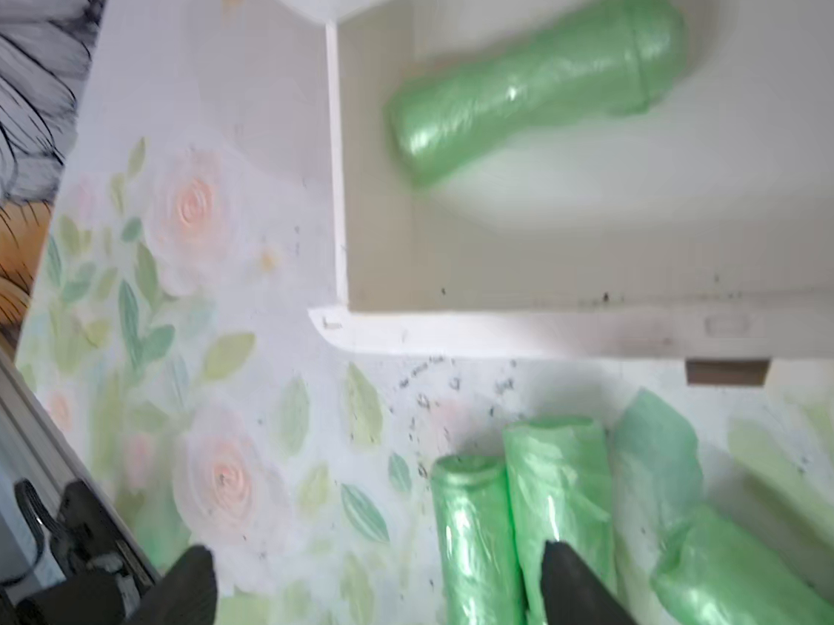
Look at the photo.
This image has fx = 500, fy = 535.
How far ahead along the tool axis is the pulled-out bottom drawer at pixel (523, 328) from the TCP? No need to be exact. About 7 centimeters.
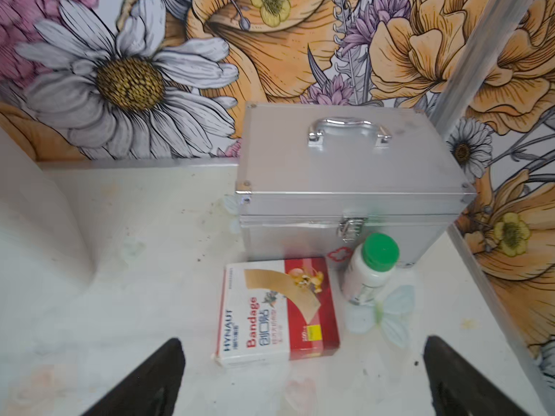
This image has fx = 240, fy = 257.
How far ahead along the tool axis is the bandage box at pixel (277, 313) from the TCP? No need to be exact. About 14 centimeters.
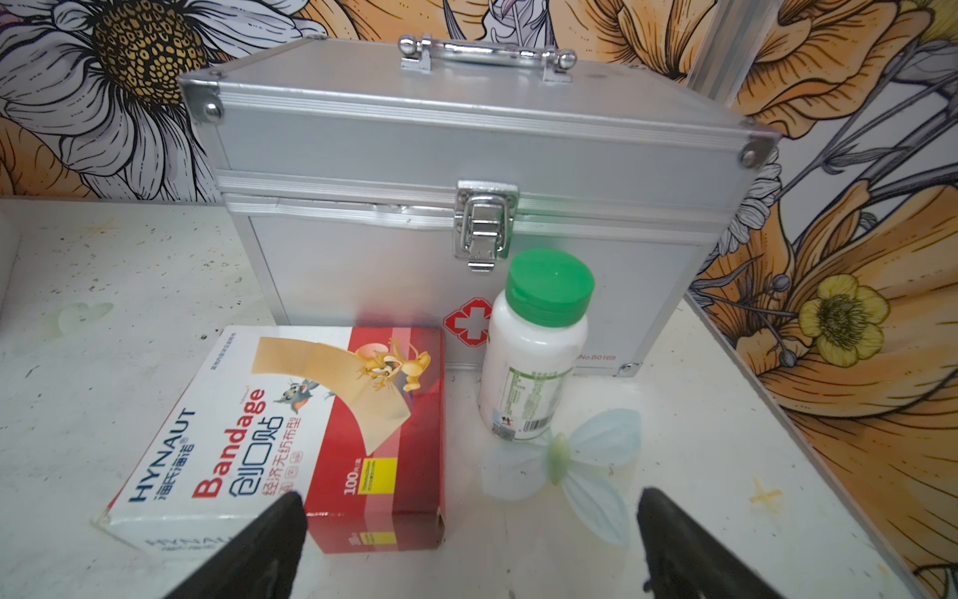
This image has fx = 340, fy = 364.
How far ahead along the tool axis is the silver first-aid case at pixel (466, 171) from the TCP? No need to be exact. About 10 centimeters.
